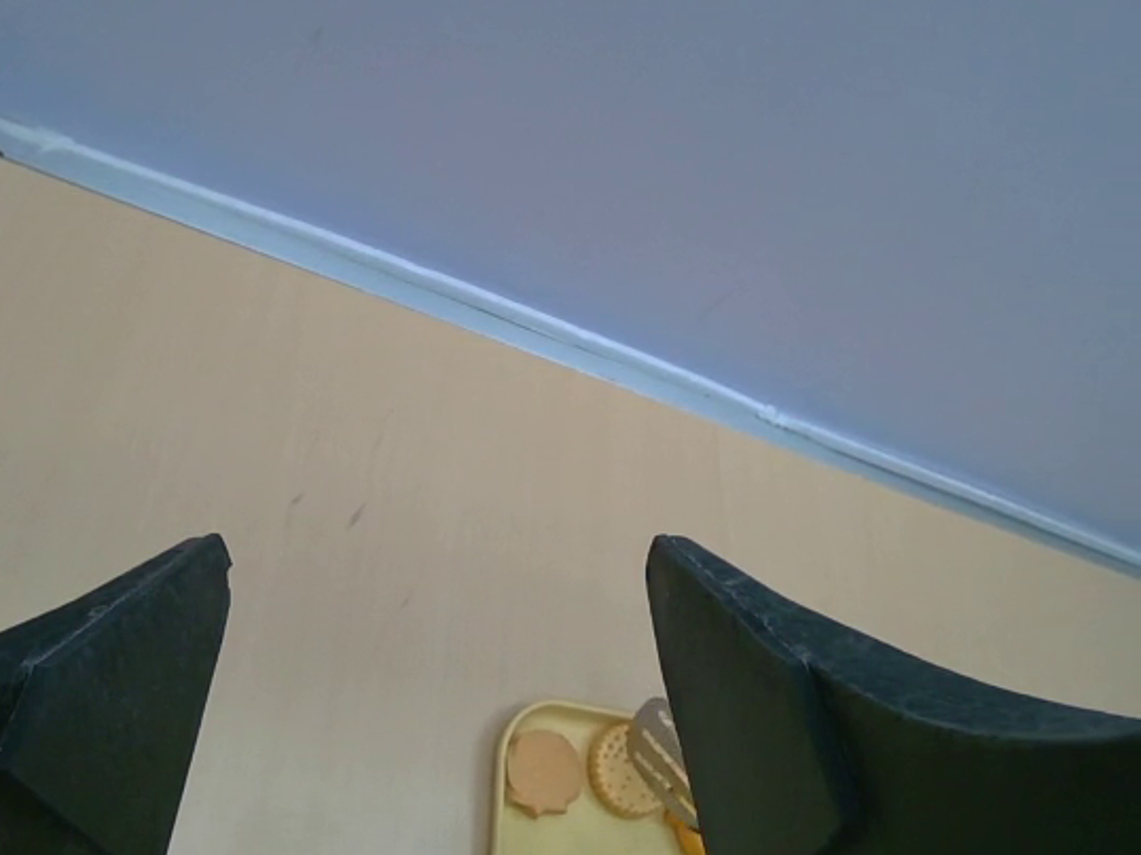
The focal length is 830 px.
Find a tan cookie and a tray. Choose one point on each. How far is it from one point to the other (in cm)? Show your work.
Tan cookie: pixel (621, 788), depth ≈ 43.2 cm
Tray: pixel (606, 845), depth ≈ 42.2 cm
Difference in the image plane ≈ 2.7 cm
Depth difference = 43.2 − 42.2 = 1.0 cm
Distance = √(difference in the image plane² + depth difference²) = √(2.7² + 1.0²) = 2.9 cm
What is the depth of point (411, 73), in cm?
44.7
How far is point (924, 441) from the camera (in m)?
0.673
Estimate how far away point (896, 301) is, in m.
0.547
